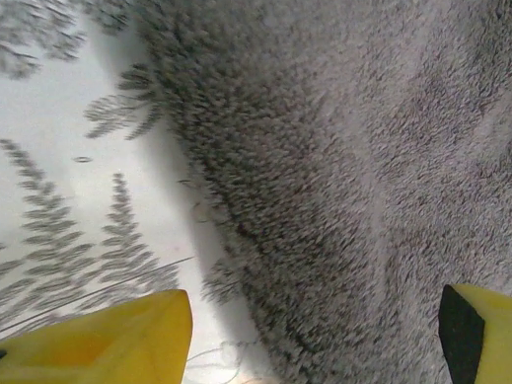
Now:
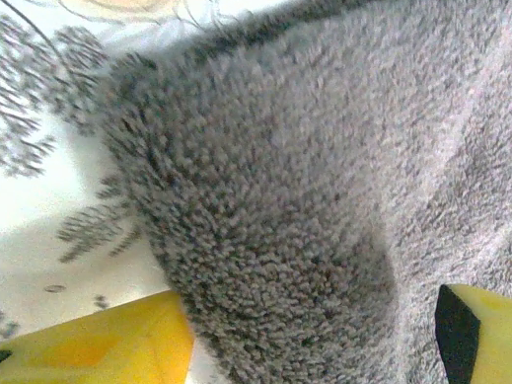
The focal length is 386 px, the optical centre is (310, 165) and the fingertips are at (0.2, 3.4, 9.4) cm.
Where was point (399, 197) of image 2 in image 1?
[365, 96]
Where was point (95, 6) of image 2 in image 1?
out of view
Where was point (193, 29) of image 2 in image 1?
out of view
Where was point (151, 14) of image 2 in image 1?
out of view
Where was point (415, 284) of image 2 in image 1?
[387, 185]
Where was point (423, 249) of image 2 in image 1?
[392, 151]
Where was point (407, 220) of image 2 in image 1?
[376, 122]
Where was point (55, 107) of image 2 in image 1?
[86, 8]
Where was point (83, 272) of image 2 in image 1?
[105, 150]
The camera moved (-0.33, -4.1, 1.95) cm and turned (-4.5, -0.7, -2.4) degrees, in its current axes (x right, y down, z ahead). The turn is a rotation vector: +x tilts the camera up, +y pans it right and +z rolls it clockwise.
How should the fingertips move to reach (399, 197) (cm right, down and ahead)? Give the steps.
Same point in image 1: (365, 96)
Lens distortion: small
With the camera's turn undone = (365, 96) rotated by (4.5, 0.7, 2.4) degrees = (374, 67)
Disparity in y = 67 - 197 = -130 px
Pixels from centre = 67 - 165 = -98 px
Depth = (focal length * move down - pixels from centre * move ahead) / disparity = (386 * (-4.1) - (-98) * 1.95) / (-130) = (-1582.6 - (-191.1)) / (-130) = -1391.5 / (-130) = 10.7 cm
Right of the camera = (x - centre x) * depth / focal length = (399 - 310) * 10.7 / 386 = 2.5 cm
Down from the camera = (y - centre y) * depth / focal length = (197 - 165) * 10.7 / 386 = 0.9 cm
Offset = (right, down, depth) - fingertips = (2.5, 0.9, 10.7) - (0.2, 3.4, 9.4) = (2.3, -2.5, 1.3) cm
Is that point where the fingertips would close? no
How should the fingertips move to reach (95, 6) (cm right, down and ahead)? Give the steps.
Same point in image 1: out of view, so can't triangulate
Estimated depth ≈ 8.3 cm
Right of the camera = (x - centre x) * depth / focal length = (95 - 310) * 8.3 / 386 = -4.6 cm
Down from the camera = (y - centre y) * depth / focal length = (6 - 165) * 8.3 / 386 = -3.4 cm
Offset = (right, down, depth) - fingertips = (-4.6, -3.4, 8.3) - (0.2, 3.4, 9.4) = (-4.8, -6.8, -1.1) cm
Is that point where the fingertips would close? no
